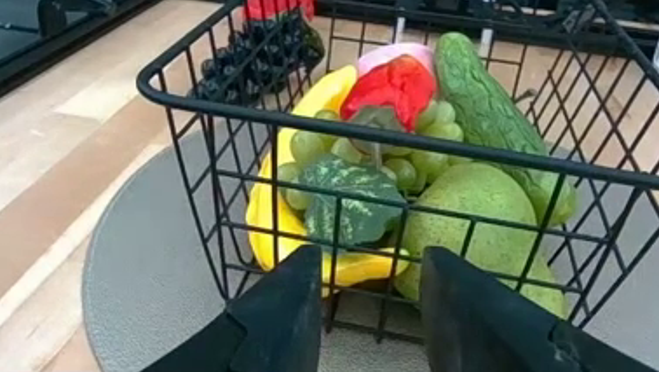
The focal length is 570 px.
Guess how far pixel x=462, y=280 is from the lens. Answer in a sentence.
I'd estimate 88 millimetres.
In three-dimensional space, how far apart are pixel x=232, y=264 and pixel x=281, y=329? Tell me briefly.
Close to 253 millimetres.
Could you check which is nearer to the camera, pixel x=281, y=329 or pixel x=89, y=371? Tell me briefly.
Pixel x=281, y=329, I think.
